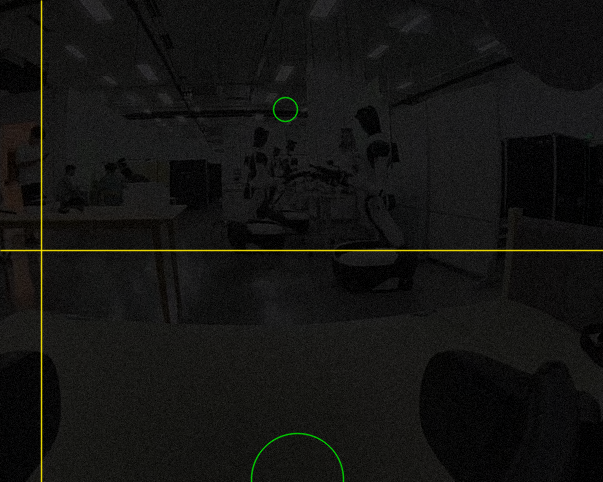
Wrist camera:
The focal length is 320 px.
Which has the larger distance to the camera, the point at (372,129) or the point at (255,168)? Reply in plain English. The point at (255,168), it's more distant.
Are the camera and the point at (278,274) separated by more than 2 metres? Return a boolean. True
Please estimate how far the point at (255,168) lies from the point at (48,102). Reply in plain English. They're about 5.4 metres apart.
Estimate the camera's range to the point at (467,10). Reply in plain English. 5.9 metres.
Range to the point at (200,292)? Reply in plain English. Estimated at 2.6 metres.
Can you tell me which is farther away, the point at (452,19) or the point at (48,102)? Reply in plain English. The point at (452,19) is more distant.
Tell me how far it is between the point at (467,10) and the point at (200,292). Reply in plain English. It comes to 8.5 metres.
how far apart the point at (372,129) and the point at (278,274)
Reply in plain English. Approximately 1.6 metres.
